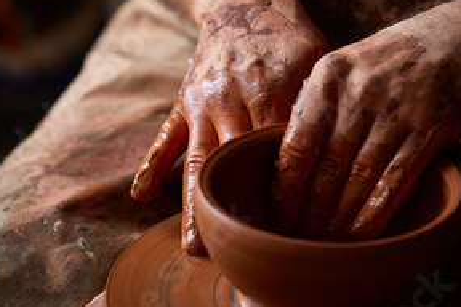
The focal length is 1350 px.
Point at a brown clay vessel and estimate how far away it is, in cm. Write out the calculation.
Position in the image: (320, 267)
Edges: (199, 226), (439, 267)
Apparent size = √((439 − 199)² + (267 − 226)²) = 243 px
True size ≈ 15.5 cm
Depth = focal length × true size / apparent size = 1350 × 15.5 / 243 = 86.1 cm
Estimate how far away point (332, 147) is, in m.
0.933
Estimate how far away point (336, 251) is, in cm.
82.7
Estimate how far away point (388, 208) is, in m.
0.913
